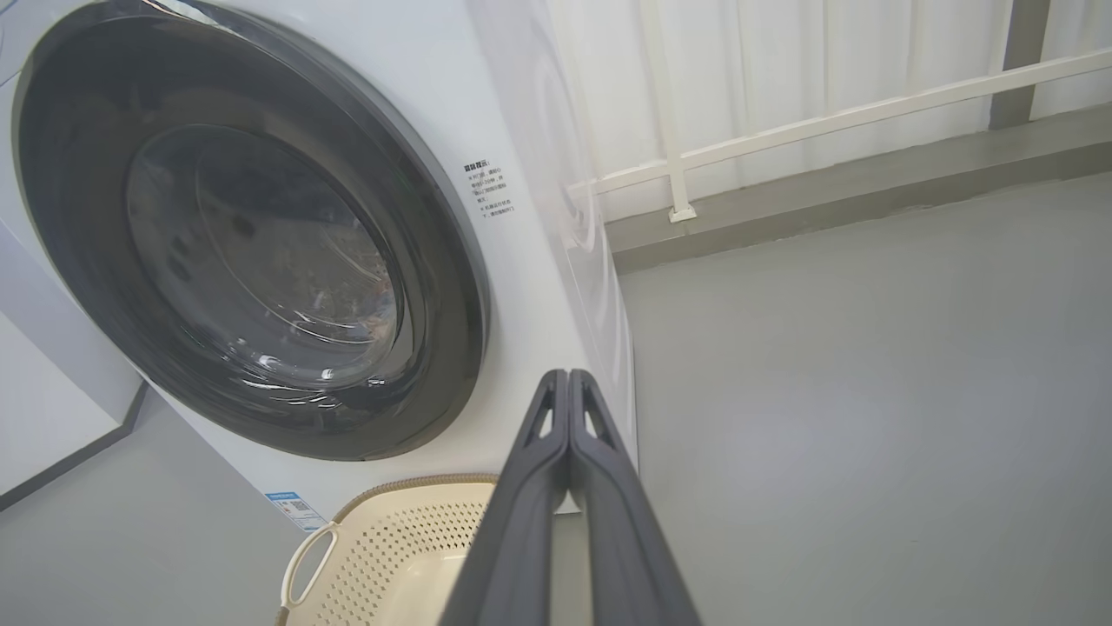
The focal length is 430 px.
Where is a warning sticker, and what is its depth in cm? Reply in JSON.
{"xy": [484, 175], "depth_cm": 33.9}
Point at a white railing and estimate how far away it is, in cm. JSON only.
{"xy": [712, 153], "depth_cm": 101.0}
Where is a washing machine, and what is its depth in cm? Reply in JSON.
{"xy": [414, 281], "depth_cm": 37.0}
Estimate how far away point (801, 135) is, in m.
0.96
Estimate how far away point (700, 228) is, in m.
1.04
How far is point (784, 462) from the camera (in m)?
0.56
